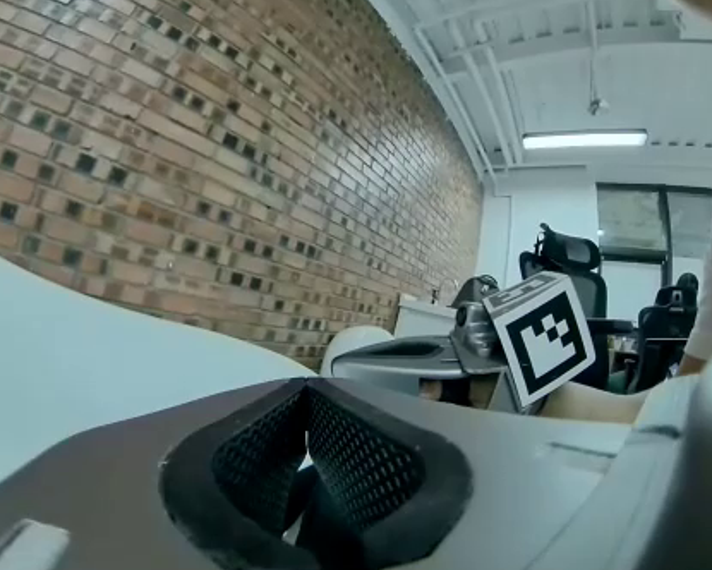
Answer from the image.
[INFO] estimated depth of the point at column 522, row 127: 101 inches
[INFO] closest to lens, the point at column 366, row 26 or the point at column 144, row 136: the point at column 144, row 136
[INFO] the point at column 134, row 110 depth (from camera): 16 inches
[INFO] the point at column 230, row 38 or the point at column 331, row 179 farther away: the point at column 331, row 179
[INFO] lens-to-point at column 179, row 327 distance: 23 inches
